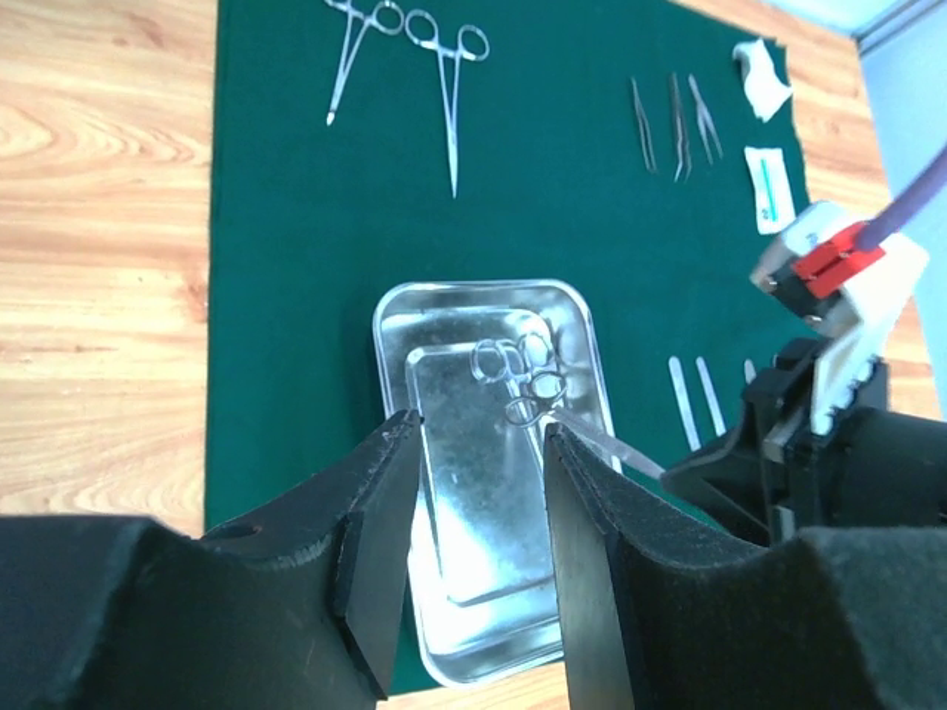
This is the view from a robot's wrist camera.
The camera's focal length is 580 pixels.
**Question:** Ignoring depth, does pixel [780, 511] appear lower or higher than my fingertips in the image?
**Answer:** Lower

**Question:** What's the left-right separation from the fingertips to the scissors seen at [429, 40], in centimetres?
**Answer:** 5 cm left

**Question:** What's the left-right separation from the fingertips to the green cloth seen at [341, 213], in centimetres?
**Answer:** 10 cm left

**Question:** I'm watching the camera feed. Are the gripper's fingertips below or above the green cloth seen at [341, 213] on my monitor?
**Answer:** Below

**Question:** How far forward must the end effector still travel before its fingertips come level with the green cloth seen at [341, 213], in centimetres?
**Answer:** 25 cm

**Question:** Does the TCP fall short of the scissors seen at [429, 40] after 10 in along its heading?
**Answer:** Yes

